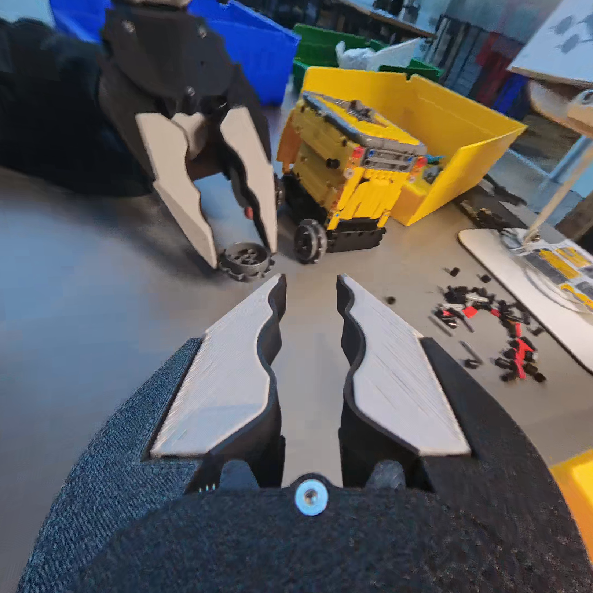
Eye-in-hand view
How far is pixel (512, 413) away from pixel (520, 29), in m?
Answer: 5.378 m
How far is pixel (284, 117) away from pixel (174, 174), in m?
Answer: 0.409 m
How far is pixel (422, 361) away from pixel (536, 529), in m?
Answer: 0.042 m
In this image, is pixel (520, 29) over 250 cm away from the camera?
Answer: Yep
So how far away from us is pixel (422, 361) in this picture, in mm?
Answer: 83 mm
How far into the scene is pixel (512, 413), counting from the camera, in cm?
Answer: 20.9 cm
